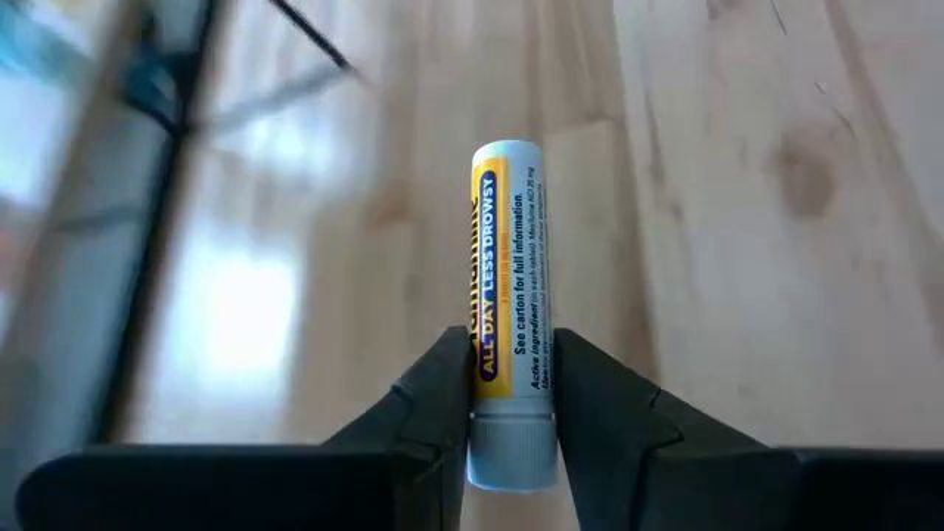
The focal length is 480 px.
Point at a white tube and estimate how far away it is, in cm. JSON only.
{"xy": [512, 429], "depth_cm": 9.0}
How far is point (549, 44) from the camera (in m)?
0.277
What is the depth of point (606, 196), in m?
0.230
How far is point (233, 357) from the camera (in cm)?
33.1
